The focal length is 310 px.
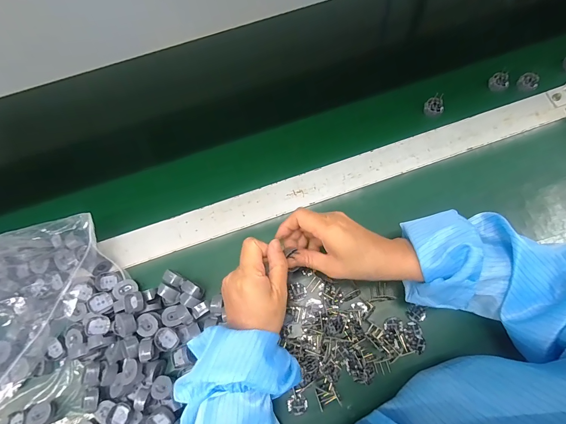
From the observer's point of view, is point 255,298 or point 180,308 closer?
point 255,298

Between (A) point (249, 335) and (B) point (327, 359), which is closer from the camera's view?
(A) point (249, 335)

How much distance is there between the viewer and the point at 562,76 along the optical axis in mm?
471

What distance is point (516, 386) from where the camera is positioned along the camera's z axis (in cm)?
22.6

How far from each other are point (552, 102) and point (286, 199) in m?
0.426

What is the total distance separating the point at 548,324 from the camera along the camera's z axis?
276mm

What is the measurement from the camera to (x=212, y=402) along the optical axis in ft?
0.980

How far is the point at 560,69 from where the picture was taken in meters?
0.479

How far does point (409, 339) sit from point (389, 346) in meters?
0.027

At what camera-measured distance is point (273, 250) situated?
334mm

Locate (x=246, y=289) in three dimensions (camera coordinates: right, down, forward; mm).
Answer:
(-35, 78, 310)

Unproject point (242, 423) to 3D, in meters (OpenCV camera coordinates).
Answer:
(-0.039, 0.210, 0.297)

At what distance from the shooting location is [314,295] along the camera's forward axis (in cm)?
39.9

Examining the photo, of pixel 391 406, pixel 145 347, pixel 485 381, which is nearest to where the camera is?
pixel 485 381

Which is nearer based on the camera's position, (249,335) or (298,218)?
(249,335)

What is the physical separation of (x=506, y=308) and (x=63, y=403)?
0.531 m

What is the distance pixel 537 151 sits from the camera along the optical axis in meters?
0.431

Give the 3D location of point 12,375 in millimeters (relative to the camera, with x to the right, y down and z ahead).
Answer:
(-325, 200, 391)

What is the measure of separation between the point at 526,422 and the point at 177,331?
1.201ft

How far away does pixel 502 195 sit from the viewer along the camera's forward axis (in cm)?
42.5

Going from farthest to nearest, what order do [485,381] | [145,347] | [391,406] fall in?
[145,347], [391,406], [485,381]

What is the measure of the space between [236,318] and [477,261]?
24.7cm

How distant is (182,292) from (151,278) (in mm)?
65
